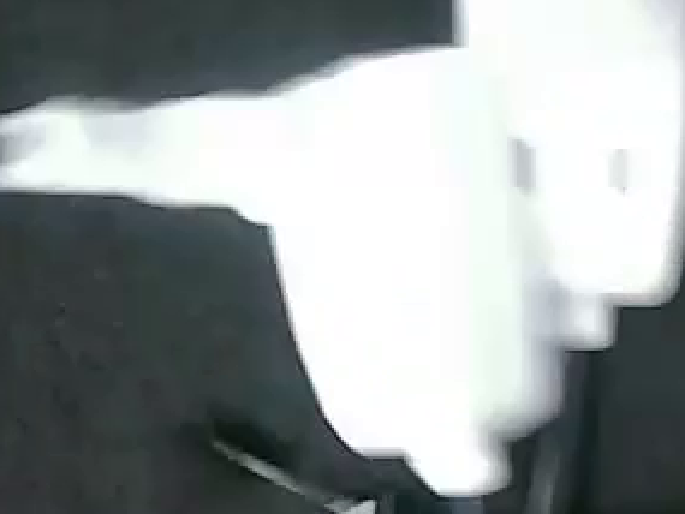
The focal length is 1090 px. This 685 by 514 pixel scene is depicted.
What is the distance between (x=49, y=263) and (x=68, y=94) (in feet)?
0.084

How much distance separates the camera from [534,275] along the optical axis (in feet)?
0.447

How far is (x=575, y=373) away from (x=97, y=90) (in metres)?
0.082

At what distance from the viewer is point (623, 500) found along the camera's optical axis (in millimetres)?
166

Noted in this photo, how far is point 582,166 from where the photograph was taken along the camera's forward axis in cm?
13.2

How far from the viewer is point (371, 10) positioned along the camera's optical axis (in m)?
0.158

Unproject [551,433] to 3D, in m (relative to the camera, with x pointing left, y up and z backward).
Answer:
(-0.032, -0.027, -0.165)

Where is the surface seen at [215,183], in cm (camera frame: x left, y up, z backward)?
(1.9, 1.1, -16.6)

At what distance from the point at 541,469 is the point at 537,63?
6.7cm

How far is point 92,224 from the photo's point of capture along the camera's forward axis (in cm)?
17.2

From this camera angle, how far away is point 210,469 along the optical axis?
0.176 meters

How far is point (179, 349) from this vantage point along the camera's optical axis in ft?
0.569

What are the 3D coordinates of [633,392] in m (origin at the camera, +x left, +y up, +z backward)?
(-0.044, -0.020, -0.162)

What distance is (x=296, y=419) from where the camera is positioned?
0.172 metres

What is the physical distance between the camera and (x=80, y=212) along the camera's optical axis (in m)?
0.172
